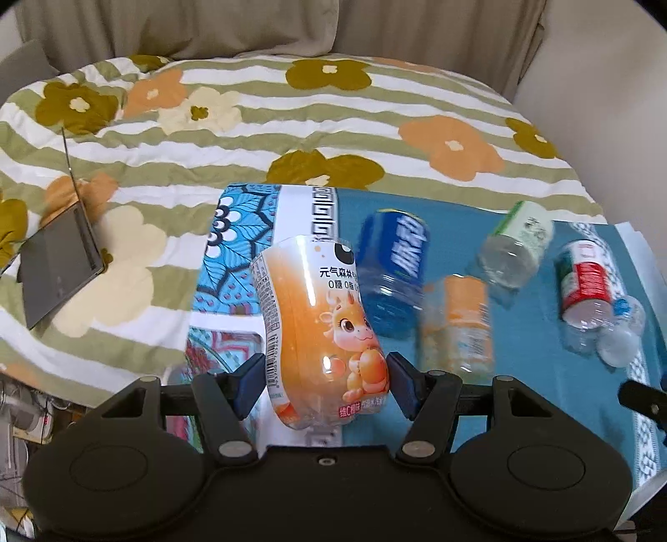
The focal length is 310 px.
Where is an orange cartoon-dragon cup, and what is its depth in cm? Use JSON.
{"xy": [321, 329], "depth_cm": 12.7}
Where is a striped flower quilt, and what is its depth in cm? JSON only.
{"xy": [292, 112], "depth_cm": 70.5}
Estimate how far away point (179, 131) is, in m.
0.640
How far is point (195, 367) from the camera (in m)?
0.223
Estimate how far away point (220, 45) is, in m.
0.897
